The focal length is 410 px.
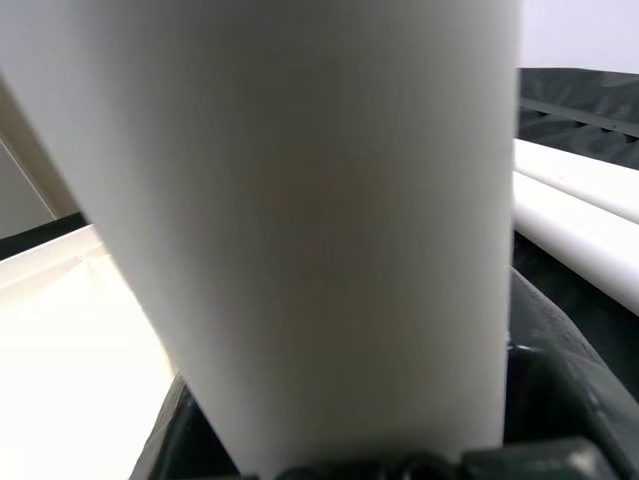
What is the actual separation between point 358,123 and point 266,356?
0.035 meters

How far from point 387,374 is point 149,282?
0.124 ft

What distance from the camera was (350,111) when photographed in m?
0.045

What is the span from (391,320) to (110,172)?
0.139 feet

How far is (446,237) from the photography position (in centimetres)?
5.6

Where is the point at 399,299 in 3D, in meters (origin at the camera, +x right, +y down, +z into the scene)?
(0.011, 0.009, 0.057)

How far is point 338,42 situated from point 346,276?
0.028m

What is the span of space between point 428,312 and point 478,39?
0.121 feet

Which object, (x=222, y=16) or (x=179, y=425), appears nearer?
(x=222, y=16)

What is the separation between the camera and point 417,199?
2.04 inches

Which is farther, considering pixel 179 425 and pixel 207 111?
pixel 179 425

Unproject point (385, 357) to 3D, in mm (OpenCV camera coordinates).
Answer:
(10, 18, 61)

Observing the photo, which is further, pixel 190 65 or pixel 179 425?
pixel 179 425

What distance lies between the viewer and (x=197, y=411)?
6.7 cm

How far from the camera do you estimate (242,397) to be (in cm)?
6.3

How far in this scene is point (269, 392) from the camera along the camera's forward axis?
0.203 feet

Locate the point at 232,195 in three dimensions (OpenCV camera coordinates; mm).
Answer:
(-10, -5, 48)

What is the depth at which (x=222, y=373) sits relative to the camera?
0.203 ft

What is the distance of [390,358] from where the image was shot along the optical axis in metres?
0.061

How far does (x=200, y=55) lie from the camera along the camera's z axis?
0.043 meters

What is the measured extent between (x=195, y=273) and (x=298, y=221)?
0.052 feet
